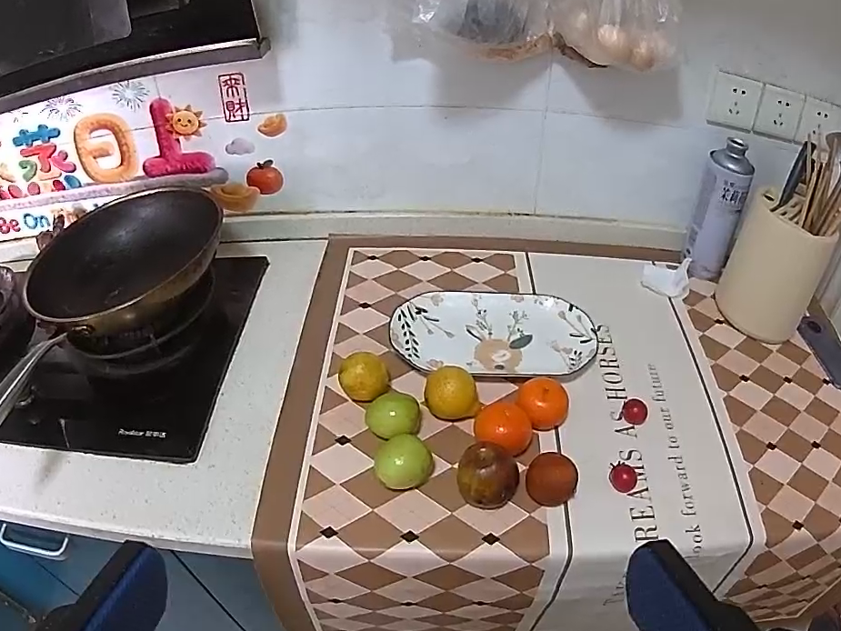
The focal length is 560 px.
### Suppose wrapping paper unrolled sideways across the frame reached the dark brown fruit at (488, 475) first and the black wok second. Which edge, right or left, did it start at?
Right

### Would shifting the black wok to the right, in the camera's view, reduce its clearance from the dark brown fruit at (488, 475)?
Yes

### If a gripper is opened to exactly fit the dark brown fruit at (488, 475) and then used on the empty oval patterned plate at (419, 330), would the opening be too wide or too narrow?
Too narrow

